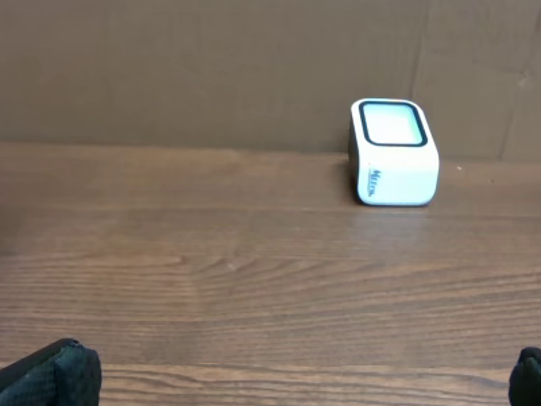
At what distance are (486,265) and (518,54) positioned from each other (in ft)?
1.032

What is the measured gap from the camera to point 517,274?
38.0 cm

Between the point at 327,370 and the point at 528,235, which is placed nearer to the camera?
the point at 327,370

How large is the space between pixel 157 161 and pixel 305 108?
0.690ft

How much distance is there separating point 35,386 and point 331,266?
32.8 cm

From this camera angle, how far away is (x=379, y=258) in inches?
15.86

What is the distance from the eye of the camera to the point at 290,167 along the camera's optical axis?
575 millimetres

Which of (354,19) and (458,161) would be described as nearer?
(354,19)

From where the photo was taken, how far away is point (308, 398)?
273 mm

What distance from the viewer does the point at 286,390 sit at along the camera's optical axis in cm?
27.9

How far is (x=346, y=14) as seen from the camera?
0.539 m

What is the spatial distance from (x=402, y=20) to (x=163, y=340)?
1.508 ft

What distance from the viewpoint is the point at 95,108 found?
24.83 inches

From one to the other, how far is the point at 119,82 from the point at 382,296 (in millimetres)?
458

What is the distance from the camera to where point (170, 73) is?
1.960ft

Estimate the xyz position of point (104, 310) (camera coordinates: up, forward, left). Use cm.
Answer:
(-8.3, 34.3, 12.7)

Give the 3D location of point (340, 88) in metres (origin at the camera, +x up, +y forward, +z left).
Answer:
(0.153, 0.584, -0.095)

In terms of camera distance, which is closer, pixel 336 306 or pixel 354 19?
pixel 336 306

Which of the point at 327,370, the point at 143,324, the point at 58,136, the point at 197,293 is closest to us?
the point at 327,370

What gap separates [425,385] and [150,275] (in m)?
0.235

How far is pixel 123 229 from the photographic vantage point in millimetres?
442

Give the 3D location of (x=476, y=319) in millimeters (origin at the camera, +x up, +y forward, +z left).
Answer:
(-92, 333, -163)

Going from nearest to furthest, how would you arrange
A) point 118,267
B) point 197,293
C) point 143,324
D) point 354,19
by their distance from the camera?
point 143,324 → point 197,293 → point 118,267 → point 354,19
